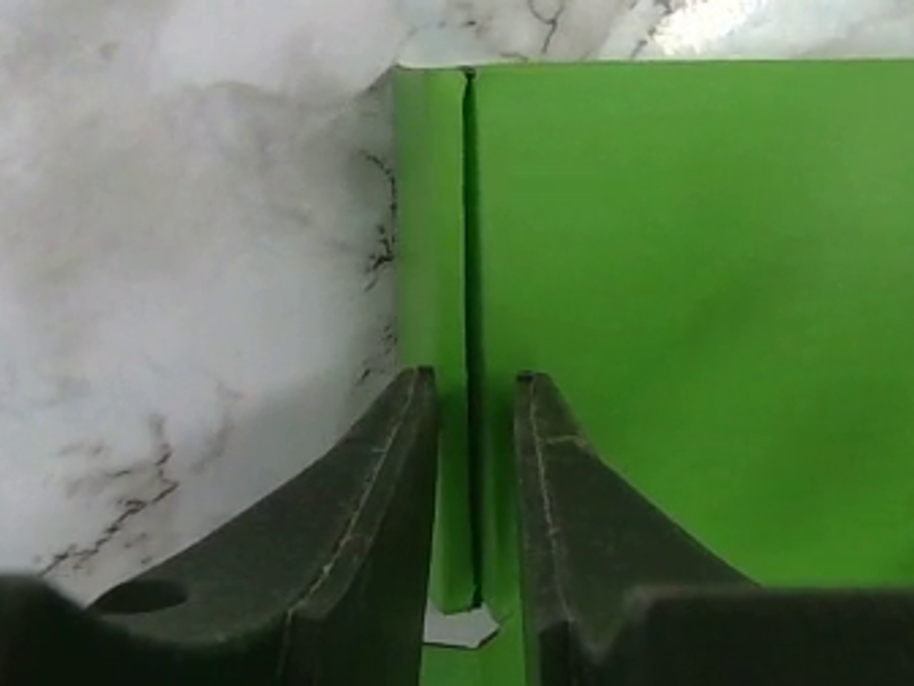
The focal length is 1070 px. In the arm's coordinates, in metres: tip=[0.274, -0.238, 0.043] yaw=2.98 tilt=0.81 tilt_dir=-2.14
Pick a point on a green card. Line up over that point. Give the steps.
Green card: pixel (798, 279)
Going straight down, the gripper lands at: (473, 397)
Offset right in the image ≈ 0.052 m
Offset up in the image ≈ 0.014 m
Image right, in the arm's axes = (cos(yaw), sin(yaw)) = (cos(2.98), sin(2.98)) = (-0.987, 0.161)
Image up, in the arm's axes = (-sin(yaw), cos(yaw)) = (-0.161, -0.987)
Move = offset right * image right + offset up * image up = 0.052 * (-0.987, 0.161) + 0.014 * (-0.161, -0.987) = (-0.054, -0.005) m
New position = tip + move = (0.274, -0.238) + (-0.054, -0.005) = (0.220, -0.243) m
Length of the move = sqrt((-0.054)^2 + (-0.005)^2) = 0.054 m
Already lined up (within 0.02 m)? 0.054 >= 0.02, so no
